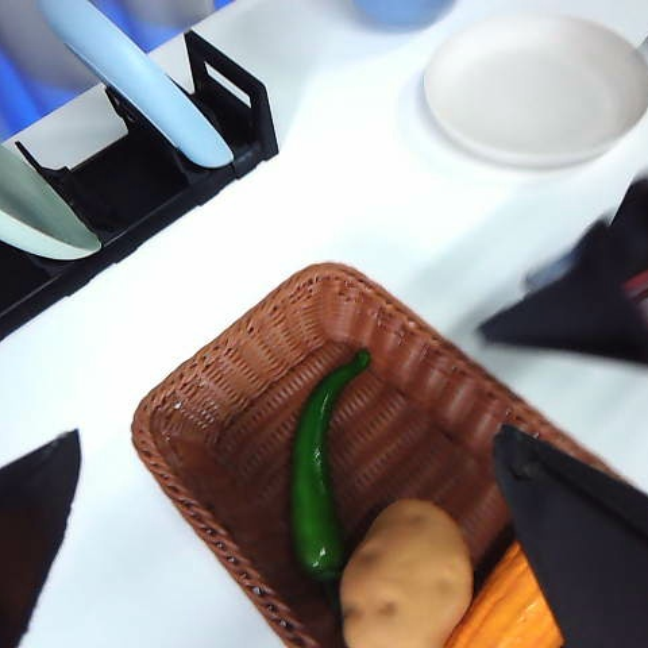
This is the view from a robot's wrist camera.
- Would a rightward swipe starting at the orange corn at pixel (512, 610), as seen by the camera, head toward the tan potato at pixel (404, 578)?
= no
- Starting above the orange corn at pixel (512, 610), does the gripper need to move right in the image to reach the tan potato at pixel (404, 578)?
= no
